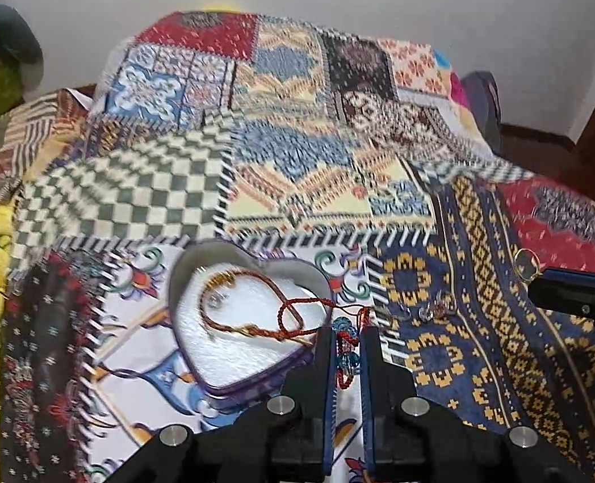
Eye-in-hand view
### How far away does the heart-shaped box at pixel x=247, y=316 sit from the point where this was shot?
~20.0 centimetres

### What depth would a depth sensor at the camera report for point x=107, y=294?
~21.6 centimetres

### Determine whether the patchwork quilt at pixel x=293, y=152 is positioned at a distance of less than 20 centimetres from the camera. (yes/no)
No

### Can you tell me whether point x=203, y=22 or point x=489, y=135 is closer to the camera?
Point x=203, y=22

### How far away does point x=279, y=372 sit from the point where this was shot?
~17.3 centimetres

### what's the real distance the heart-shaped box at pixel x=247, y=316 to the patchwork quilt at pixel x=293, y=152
~16.4 centimetres

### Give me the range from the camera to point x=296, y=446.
~7.1 centimetres

